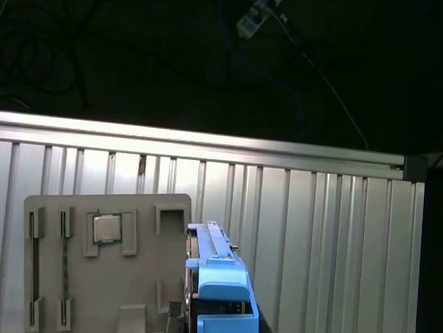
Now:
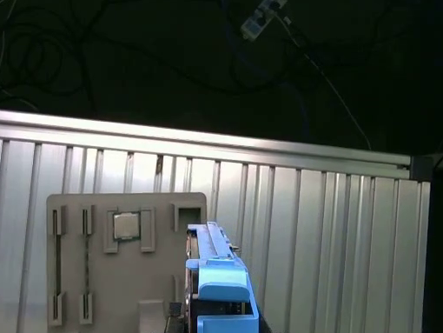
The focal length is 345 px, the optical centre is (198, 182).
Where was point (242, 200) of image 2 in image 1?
[229, 201]
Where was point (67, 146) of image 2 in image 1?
[46, 146]
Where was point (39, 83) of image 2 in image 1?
[31, 81]
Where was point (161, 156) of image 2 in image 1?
[144, 156]
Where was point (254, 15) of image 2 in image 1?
[249, 12]
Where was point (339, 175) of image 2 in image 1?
[329, 175]
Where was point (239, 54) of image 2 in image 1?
[234, 52]
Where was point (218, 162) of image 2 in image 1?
[203, 162]
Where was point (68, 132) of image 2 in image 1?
[47, 131]
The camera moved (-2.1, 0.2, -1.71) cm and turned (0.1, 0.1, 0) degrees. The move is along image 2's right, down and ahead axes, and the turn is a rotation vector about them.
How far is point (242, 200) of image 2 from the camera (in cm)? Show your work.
Same point in image 1: (229, 201)
Lens distortion: small
With the camera's turn undone = (229, 201) rotated by (-0.1, -0.1, 0) degrees = (228, 202)
Parallax in x = 228 − 242 = -14 px
Pixels from centre = 228 − 198 = 30 px
Depth = (focal length × move right − pixels from centre × move ahead) / parallax = (345 × (-2.1) − 30 × (-1.71)) / (-14) = (-724.5 − (-51.3)) / (-14) = -673.2 / (-14) = 48.1 cm
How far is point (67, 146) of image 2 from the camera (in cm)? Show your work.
Same point in image 1: (46, 146)
Lens distortion: small
With the camera's turn undone = (46, 146) rotated by (-0.1, -0.1, 0) degrees = (45, 147)
Parallax in x = 45 − 67 = -22 px
Pixels from centre = 45 − 198 = -153 px
Depth = (focal length × move right − pixels from centre × move ahead) / parallax = (345 × (-2.1) − (-153) × (-1.71)) / (-22) = (-724.5 − 261.63) / (-22) = -986.13 / (-22) = 44.8 cm
